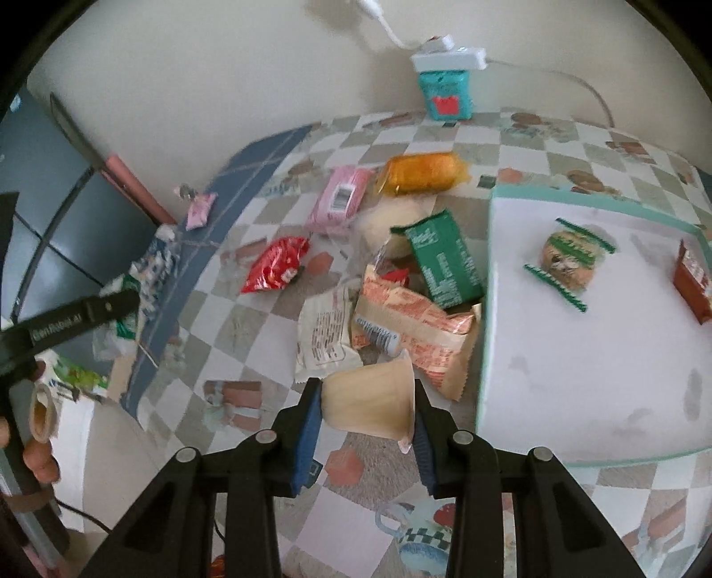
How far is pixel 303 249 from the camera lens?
0.265 meters

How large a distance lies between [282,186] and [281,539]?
46.6cm

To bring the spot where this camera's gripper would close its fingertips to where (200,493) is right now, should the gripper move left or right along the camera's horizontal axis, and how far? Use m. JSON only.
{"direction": "left", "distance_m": 0.046}

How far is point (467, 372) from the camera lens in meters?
0.169

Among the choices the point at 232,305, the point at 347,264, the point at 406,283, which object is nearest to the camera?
the point at 406,283

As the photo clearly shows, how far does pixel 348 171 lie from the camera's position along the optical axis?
0.961 feet

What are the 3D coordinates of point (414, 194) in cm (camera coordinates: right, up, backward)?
(6.0, 13.6, -28.6)

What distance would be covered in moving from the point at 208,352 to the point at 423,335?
25.5 centimetres

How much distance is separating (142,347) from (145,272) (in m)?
0.161

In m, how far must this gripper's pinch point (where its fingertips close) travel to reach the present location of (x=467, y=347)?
0.076

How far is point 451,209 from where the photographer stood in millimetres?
260

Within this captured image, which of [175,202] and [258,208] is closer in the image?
[258,208]

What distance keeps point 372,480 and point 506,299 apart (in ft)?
0.563

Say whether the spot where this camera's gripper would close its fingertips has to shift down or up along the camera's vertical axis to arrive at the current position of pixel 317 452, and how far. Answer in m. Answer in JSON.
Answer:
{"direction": "down", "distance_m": 0.073}

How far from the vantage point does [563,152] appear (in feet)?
0.796

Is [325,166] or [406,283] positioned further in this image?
[325,166]

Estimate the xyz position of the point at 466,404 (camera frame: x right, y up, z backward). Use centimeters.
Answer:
(7.4, -6.4, -17.6)

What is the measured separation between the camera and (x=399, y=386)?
10.3 centimetres

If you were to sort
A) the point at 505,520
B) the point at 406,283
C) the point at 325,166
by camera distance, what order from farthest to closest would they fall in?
the point at 325,166 > the point at 406,283 > the point at 505,520

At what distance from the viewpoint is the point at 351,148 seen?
387mm

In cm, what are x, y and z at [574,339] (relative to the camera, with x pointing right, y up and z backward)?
(16.1, -2.0, -16.1)

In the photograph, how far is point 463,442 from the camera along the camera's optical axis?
0.072 m

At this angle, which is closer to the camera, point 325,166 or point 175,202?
point 325,166

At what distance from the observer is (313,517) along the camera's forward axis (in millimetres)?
167

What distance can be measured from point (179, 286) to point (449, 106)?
1.732ft

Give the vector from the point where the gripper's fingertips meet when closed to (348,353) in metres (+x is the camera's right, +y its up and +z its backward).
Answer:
(-0.011, 0.006, -0.080)

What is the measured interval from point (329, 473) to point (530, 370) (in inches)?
6.59
